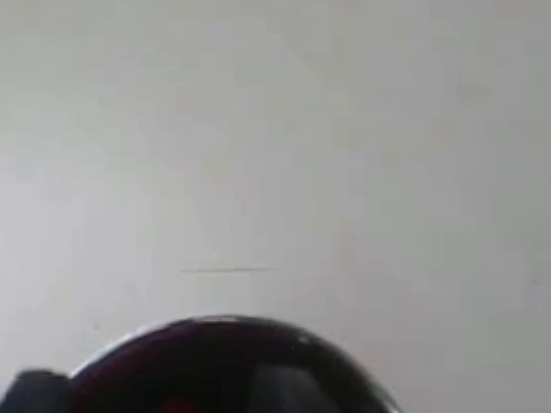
How much distance separates the camera from the spot at pixel column 430, row 247?
Estimated at 264mm.
Tell me: the spot at pixel column 123, row 261 or the spot at pixel column 35, row 25, which is nearer the camera?
The spot at pixel column 123, row 261, by the look of it.
Quick one: depth of the spot at pixel column 214, row 133?
That's 294mm.
Distance from the spot at pixel column 123, row 261 to the spot at pixel column 35, row 25?
I get 105mm.
depth of the spot at pixel column 350, row 104
Roughly 295mm.
Which is closer to the camera if you compare the spot at pixel column 324, row 212 and the spot at pixel column 251, row 365?
Going with the spot at pixel column 251, row 365.
